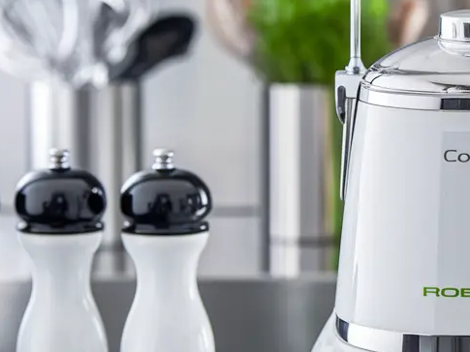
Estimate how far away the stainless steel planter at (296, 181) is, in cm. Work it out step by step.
Opposite edges: (300, 84), (300, 276)
Physical span ≈ 23.1 cm
Apparent span = 276 - 84 = 192 px
Focal length ≈ 2910 px
Distance from the camera = focal length * physical span / apparent span = 2910 * 23.1 / 192 = 350.1 cm
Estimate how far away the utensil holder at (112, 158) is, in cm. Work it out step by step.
Opposite edges: (112, 83), (112, 274)
Physical span ≈ 23.5 cm
Apparent span = 274 - 83 = 191 px
Distance from the camera = focal length * physical span / apparent span = 2910 * 23.5 / 191 = 358.0 cm
